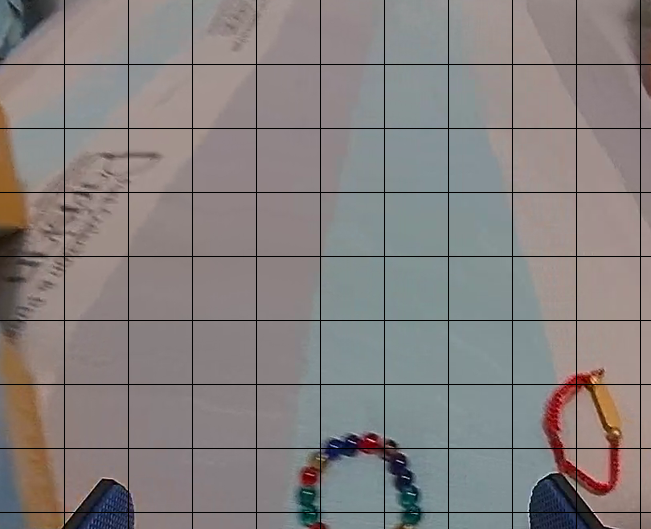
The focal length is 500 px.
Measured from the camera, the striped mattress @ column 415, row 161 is 17.5in away.
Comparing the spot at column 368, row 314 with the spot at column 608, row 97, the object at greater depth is the spot at column 608, row 97.
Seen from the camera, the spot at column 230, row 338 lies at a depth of 11.2in.
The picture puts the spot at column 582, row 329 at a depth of 11.4in.
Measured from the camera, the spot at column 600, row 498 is 7.9in away.
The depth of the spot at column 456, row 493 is 8.2in.
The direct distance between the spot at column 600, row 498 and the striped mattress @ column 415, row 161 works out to 12.8in.
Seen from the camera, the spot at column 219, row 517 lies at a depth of 7.9in.
